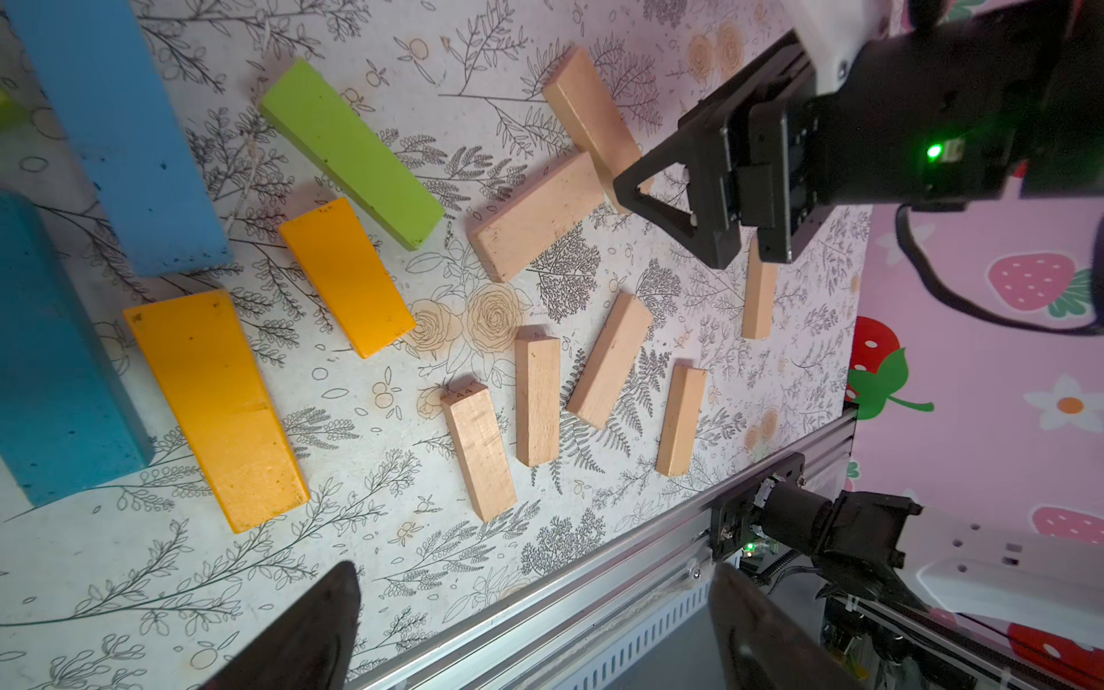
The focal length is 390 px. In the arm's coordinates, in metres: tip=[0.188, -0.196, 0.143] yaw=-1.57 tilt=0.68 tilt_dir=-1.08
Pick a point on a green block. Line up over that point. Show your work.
Green block: at (305, 108)
Spot straight below the gripper: (389, 425)
Error right in the picture: about -0.028 m
Error up in the picture: about 0.132 m
Picture right, in the arm's axes = (cos(yaw), sin(yaw)) = (cos(-1.57), sin(-1.57)) = (0.001, -1.000)
Picture up, in the arm's axes = (-sin(yaw), cos(yaw)) = (1.000, 0.001)
Move = error right * picture right + error up * picture up = -0.028 * (0.001, -1.000) + 0.132 * (1.000, 0.001) = (0.132, 0.028) m
New position = tip + move = (0.188, -0.196) + (0.132, 0.028) = (0.320, -0.168) m
Length of the move = sqrt(0.132^2 + 0.028^2) = 0.135 m
Lined up before moving (within 0.02 m)? 0.135 >= 0.02, so no
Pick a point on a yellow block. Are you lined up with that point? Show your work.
Yellow block: at (193, 343)
Spot straight below the gripper: (389, 425)
Error right in the picture: about -0.071 m
Error up in the picture: about 0.048 m
Picture right, in the arm's axes = (cos(yaw), sin(yaw)) = (cos(-1.57), sin(-1.57)) = (0.001, -1.000)
Picture up, in the arm's axes = (-sin(yaw), cos(yaw)) = (1.000, 0.001)
Move = error right * picture right + error up * picture up = -0.071 * (0.001, -1.000) + 0.048 * (1.000, 0.001) = (0.048, 0.071) m
New position = tip + move = (0.188, -0.196) + (0.048, 0.071) = (0.236, -0.125) m
Length of the move = sqrt(0.048^2 + 0.071^2) = 0.086 m
Lined up (within 0.02 m)? 0.086 >= 0.02, so no
